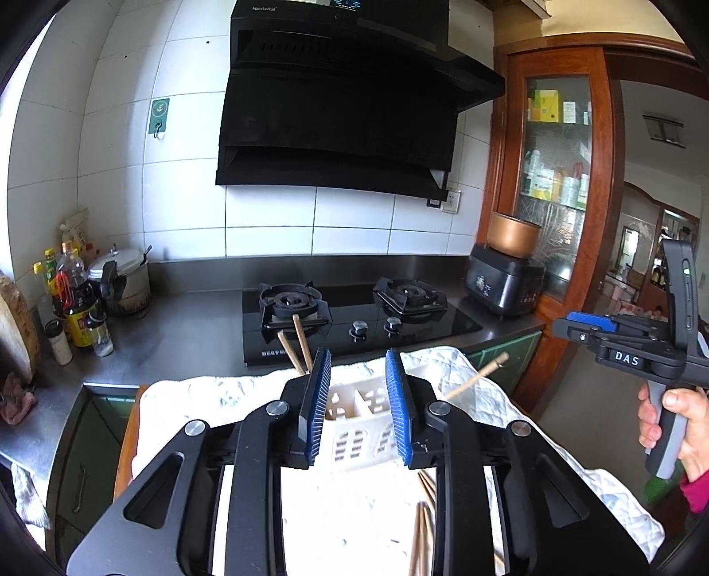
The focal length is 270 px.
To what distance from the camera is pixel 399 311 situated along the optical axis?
903 millimetres

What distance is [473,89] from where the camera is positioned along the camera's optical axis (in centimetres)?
71.7

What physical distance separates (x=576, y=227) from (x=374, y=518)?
1.210 metres

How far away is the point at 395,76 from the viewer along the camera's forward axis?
2.376ft

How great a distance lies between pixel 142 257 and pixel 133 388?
463mm

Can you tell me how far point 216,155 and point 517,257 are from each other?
1149mm

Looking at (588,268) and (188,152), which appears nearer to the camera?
(188,152)

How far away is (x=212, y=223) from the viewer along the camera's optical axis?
85.3 cm

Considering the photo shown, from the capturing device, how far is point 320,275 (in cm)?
105.9

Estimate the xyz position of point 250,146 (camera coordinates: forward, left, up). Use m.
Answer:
(0.758, 0.348, 0.458)

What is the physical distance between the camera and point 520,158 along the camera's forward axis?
1.029m

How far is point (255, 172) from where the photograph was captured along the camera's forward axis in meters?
0.788

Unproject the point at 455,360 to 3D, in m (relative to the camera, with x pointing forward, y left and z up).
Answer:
(0.635, -0.245, -0.184)

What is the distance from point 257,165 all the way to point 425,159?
624 millimetres

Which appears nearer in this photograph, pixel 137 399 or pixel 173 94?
pixel 137 399

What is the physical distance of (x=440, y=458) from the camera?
65 millimetres

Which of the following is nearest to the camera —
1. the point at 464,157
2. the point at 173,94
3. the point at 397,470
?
the point at 397,470

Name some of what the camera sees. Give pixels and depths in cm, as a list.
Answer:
- white slotted utensil holder [359,426]: 29.1 cm
- chopstick [477,377]: 29.0 cm
